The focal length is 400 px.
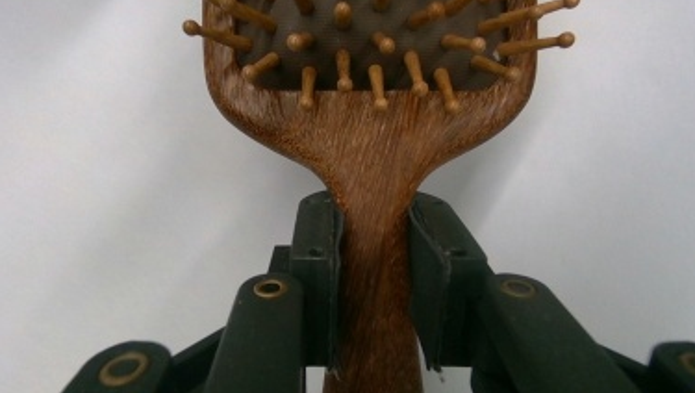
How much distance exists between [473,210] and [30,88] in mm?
191

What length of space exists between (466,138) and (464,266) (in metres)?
0.032

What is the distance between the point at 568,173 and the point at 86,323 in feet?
0.589

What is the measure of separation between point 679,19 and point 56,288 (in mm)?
249

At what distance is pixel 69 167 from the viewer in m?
0.158

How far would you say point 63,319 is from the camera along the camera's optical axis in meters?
0.143

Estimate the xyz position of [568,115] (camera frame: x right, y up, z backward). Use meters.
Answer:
(0.077, 0.028, -0.145)

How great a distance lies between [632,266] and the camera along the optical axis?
0.131 m

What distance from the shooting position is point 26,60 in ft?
0.566

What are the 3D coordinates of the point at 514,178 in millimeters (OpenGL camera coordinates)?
(57, 6, -141)

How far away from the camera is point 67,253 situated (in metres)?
0.149

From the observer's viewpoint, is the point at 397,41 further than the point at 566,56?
No

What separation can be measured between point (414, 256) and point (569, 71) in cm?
11.3

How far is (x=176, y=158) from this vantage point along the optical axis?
155 millimetres

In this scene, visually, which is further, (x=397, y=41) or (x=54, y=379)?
(x=54, y=379)

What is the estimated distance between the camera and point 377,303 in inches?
3.08

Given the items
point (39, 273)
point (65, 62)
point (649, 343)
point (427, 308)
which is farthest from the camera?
point (65, 62)

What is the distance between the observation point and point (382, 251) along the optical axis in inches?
3.19

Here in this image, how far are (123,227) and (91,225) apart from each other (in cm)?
1.3

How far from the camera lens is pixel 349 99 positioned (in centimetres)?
8.0

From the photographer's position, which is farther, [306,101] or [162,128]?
[162,128]

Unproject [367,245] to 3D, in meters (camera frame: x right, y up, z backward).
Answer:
(0.004, -0.010, -0.081)

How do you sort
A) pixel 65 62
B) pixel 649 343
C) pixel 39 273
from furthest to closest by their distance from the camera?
1. pixel 65 62
2. pixel 39 273
3. pixel 649 343
